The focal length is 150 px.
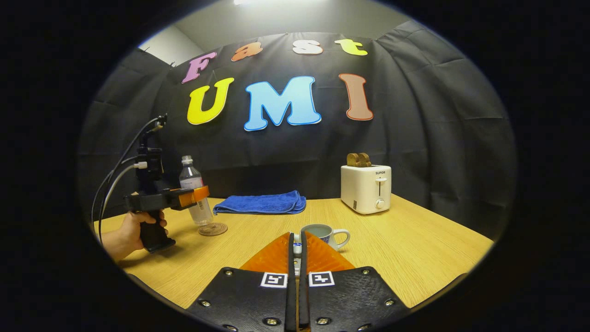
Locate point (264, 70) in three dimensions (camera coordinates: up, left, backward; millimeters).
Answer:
(595, 165, -608)

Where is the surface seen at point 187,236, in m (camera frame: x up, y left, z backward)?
(-0.207, 0.295, -0.281)

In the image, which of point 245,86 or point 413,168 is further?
point 245,86

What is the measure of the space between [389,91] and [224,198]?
3.568 feet

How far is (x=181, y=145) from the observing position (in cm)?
63.9

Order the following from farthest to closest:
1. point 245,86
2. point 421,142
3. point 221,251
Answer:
1. point 245,86
2. point 421,142
3. point 221,251

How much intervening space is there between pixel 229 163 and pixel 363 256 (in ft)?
2.162

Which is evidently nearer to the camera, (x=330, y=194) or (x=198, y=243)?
(x=198, y=243)

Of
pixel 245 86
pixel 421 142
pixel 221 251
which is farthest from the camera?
pixel 245 86

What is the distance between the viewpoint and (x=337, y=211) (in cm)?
47.8

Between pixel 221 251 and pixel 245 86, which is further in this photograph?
pixel 245 86

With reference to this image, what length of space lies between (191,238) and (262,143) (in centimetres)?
50.8

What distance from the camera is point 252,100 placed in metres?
0.619

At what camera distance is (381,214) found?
38.6 centimetres

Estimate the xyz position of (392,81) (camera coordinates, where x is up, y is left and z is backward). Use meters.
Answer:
(0.557, -0.536, -0.549)

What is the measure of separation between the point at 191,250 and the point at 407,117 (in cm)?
98.3

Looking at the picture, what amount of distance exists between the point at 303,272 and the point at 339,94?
0.748 meters

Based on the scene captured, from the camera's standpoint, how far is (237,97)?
621mm

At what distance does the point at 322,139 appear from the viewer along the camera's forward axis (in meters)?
0.625

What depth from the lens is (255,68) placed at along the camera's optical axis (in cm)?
60.9

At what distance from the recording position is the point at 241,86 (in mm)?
617

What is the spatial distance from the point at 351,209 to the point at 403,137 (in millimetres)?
475

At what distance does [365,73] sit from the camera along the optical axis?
1.938ft
